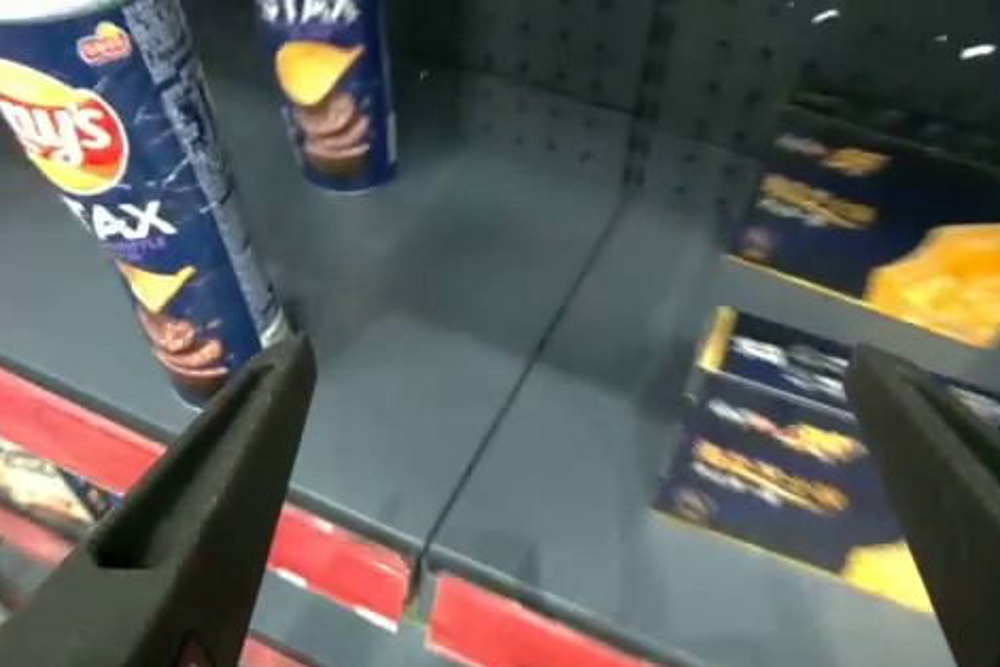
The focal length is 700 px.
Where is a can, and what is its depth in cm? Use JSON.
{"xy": [83, 64], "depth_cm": 21.0}
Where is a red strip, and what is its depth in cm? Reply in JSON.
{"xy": [493, 636], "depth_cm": 31.8}
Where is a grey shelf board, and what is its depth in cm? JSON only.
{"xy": [829, 657], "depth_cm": 30.3}
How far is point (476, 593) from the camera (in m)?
0.316
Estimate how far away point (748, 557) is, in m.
0.330
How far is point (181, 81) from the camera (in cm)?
23.4
